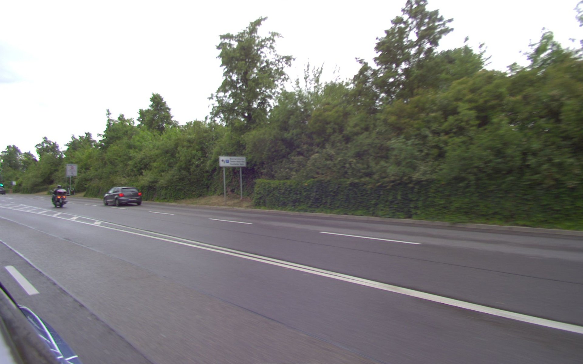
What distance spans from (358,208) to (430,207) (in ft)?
9.10

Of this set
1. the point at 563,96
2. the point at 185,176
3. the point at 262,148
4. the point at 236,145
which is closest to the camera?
the point at 563,96

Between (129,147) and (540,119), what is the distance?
34888 millimetres

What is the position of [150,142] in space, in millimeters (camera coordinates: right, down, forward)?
(-15939, -4412, 35316)

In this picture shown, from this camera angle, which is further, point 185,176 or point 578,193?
point 185,176

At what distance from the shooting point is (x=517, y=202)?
356 inches

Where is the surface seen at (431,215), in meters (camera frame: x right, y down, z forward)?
(5.02, 1.16, 10.49)

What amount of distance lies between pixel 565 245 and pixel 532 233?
62.2 inches

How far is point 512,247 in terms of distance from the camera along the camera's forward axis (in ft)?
21.7

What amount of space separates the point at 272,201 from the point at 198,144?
39.5 ft

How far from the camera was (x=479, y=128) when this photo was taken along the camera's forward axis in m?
11.6

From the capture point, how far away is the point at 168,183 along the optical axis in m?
23.7

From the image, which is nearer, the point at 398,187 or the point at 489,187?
the point at 489,187

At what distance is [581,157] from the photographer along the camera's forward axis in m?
8.50

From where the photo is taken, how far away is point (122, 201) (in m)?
20.7

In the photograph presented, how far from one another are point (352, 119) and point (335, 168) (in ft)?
8.99

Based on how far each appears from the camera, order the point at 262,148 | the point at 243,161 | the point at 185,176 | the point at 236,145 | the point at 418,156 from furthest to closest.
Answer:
the point at 185,176 → the point at 236,145 → the point at 243,161 → the point at 262,148 → the point at 418,156

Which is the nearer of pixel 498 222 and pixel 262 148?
pixel 498 222

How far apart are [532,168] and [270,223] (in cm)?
870

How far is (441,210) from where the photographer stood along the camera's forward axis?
34.0 ft

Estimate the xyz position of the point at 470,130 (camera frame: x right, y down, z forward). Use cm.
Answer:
(659, -176, 1087)

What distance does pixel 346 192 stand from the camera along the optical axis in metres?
13.0

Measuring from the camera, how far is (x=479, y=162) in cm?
942
